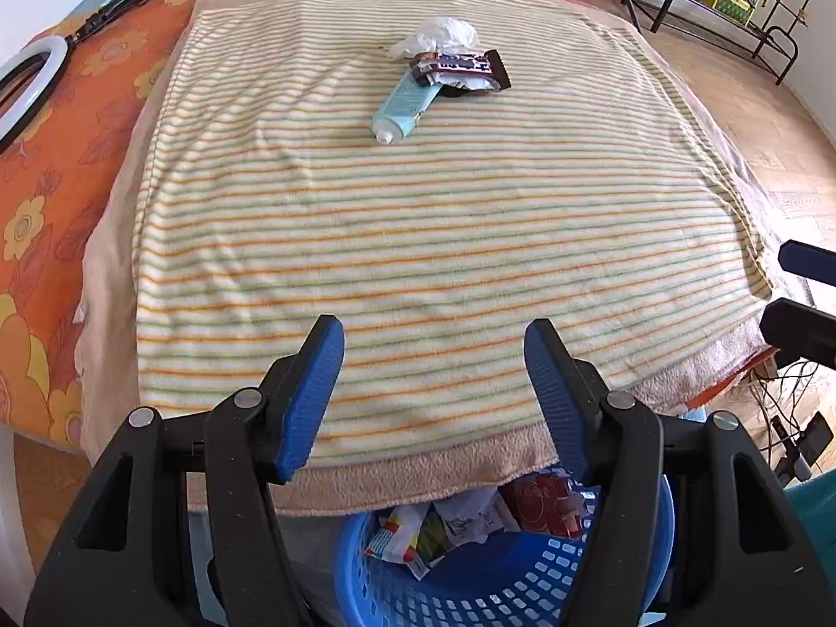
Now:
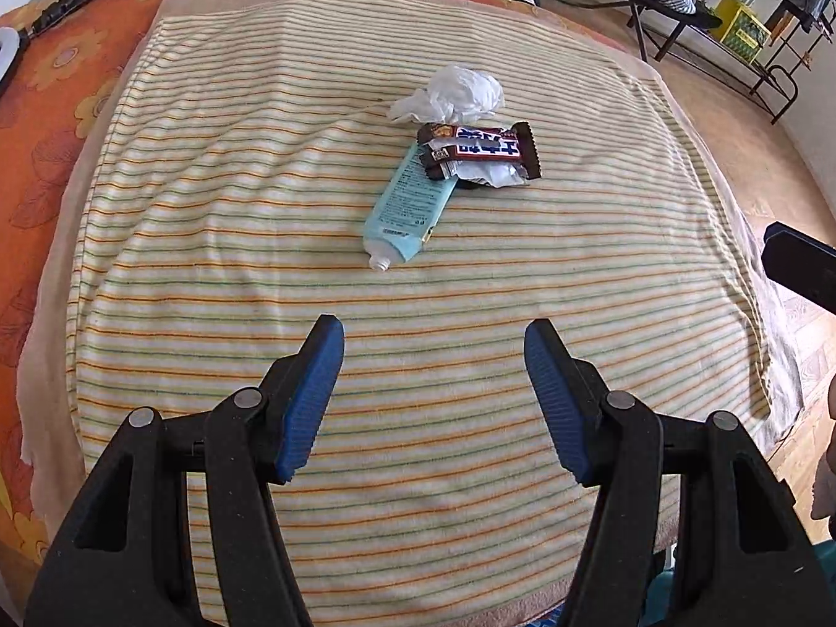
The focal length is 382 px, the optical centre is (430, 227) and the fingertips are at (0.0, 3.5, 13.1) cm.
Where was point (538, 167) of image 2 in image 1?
[508, 80]
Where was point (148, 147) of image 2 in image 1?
[204, 91]
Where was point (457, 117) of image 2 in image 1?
[439, 49]
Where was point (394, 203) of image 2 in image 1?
[394, 102]
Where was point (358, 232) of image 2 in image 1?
[368, 124]
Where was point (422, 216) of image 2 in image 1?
[414, 106]
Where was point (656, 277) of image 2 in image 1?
[625, 161]
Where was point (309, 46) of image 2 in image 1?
[323, 18]
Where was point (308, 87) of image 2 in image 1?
[326, 43]
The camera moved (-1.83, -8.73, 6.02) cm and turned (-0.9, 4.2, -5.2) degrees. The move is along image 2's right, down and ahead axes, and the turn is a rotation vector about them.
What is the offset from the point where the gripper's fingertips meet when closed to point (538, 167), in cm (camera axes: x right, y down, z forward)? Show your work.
In image 1: (508, 80)
Lens distortion: too large to triangulate
Depth by eye ≈ 25.6 cm
Right of the camera ≈ 7.5 cm
Down from the camera ≈ -4.2 cm
From the fingertips = (right, down, depth) - fingertips = (7.5, -4.2, 25.6) - (0.0, 3.5, 13.1) = (7.5, -7.7, 12.5) cm
Would the fingertips close on that exact spot? no
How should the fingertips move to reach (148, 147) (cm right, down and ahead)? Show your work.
In image 1: (204, 91)
Lens distortion: too large to triangulate
Depth by eye ≈ 19.4 cm
Right of the camera ≈ -18.3 cm
Down from the camera ≈ -5.2 cm
From the fingertips = (right, down, depth) - fingertips = (-18.3, -5.2, 19.4) - (0.0, 3.5, 13.1) = (-18.3, -8.7, 6.3) cm
Would the fingertips close on that exact spot? no
